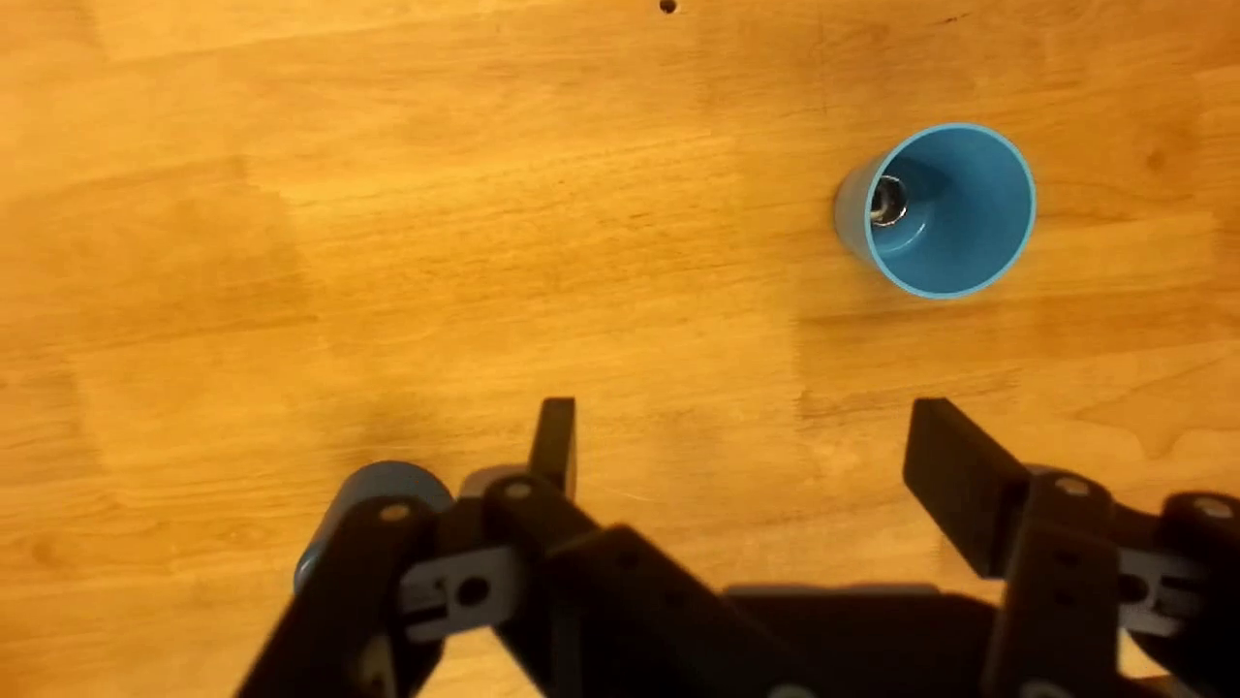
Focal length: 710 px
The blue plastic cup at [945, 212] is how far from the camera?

0.386 m

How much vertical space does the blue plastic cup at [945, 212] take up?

0.084 m

